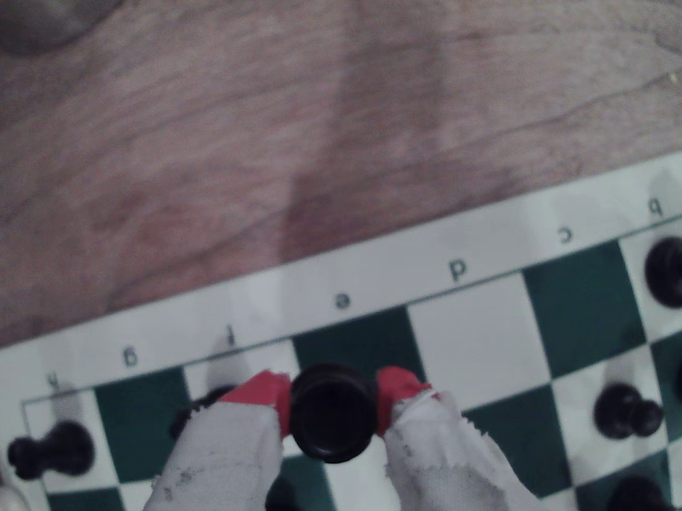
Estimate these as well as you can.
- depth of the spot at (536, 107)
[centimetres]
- 18.8 centimeters
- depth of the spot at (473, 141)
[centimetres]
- 18.9 centimeters
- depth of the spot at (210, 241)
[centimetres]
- 19.4 centimeters
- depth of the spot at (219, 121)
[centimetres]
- 20.3 centimeters
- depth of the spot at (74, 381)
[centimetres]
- 19.0 centimeters
